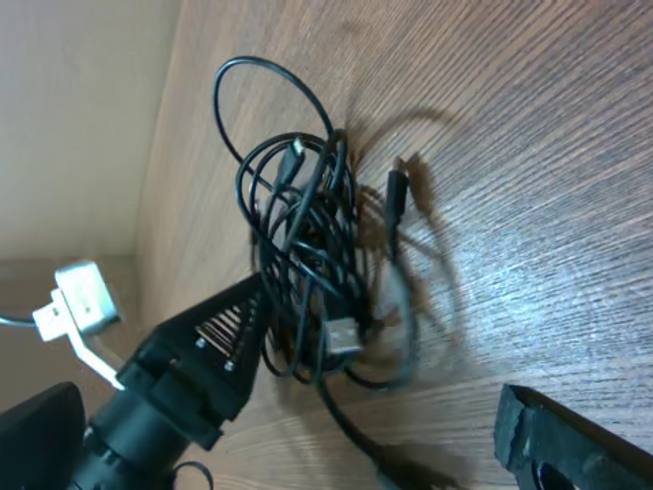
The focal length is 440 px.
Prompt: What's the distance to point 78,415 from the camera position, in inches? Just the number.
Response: 3.5

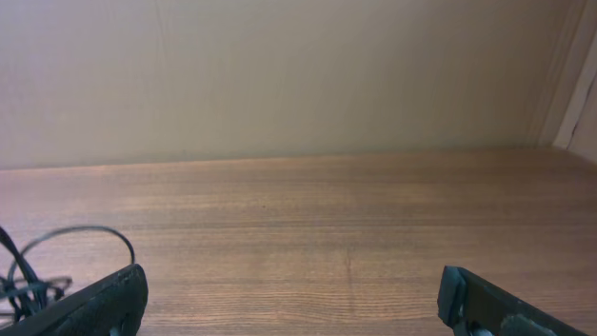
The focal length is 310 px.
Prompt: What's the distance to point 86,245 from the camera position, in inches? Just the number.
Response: 15.9

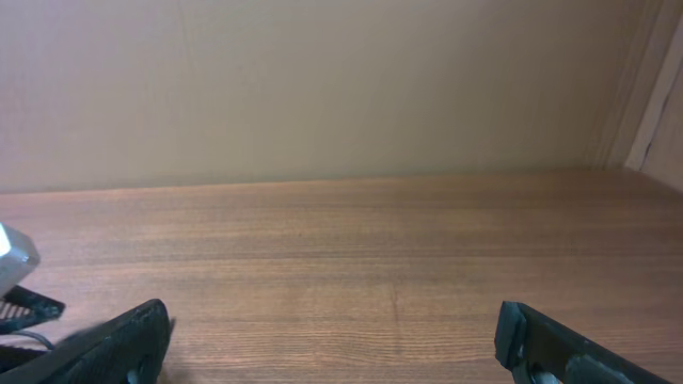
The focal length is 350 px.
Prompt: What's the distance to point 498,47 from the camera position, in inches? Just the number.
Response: 21.6

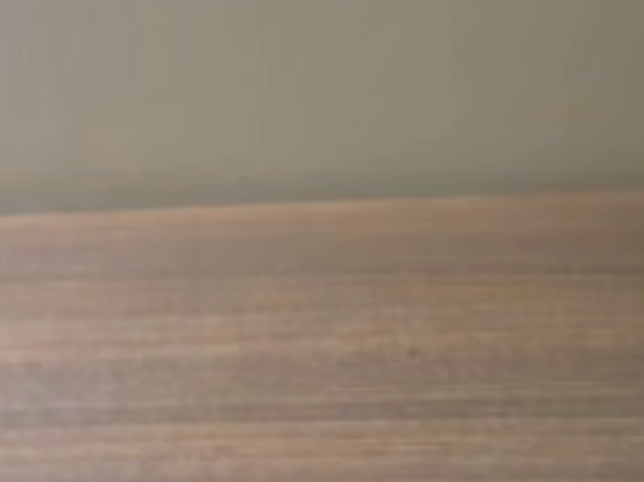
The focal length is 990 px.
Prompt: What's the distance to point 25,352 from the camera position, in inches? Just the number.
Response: 20.6

